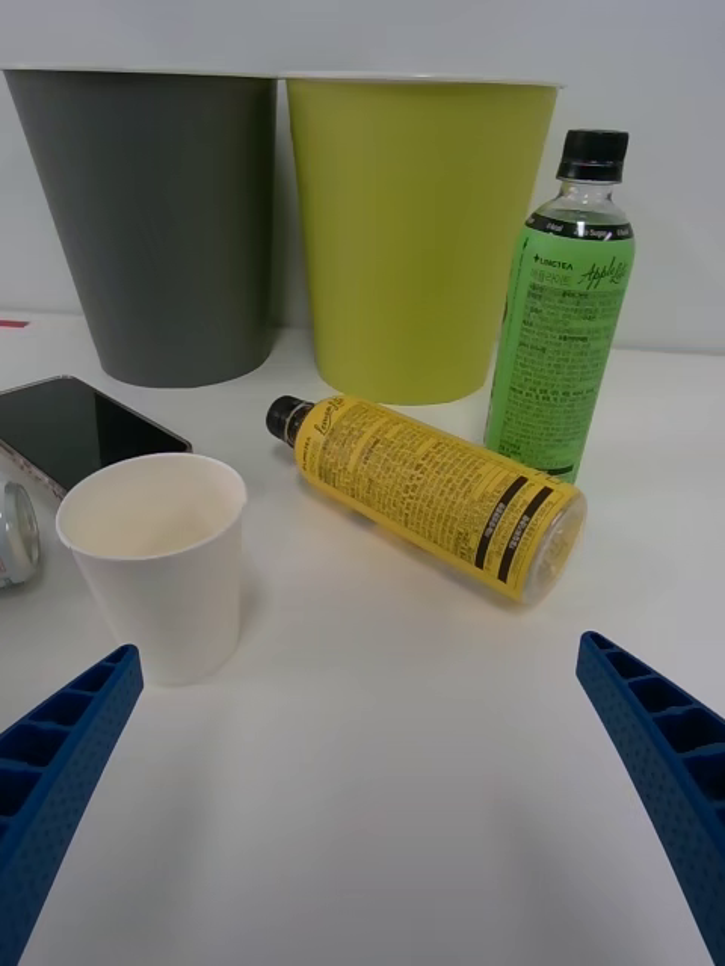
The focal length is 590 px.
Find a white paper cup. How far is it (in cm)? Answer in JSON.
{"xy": [159, 566], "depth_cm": 21.0}
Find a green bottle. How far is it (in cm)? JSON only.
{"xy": [564, 334], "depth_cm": 31.5}
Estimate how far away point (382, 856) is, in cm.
20.6
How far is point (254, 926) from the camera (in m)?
0.188
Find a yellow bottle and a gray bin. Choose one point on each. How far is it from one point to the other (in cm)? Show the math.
Yellow bottle: at (431, 491), depth ≈ 29.6 cm
Gray bin: at (159, 228), depth ≈ 42.7 cm
Difference across the image ≈ 26.2 cm
Depth difference = 42.7 − 29.6 = 13.1 cm
Straight-line distance = √(difference across the image² + depth difference²) = √(26.2² + 13.1²) = 29.3 cm
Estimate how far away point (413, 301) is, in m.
0.441
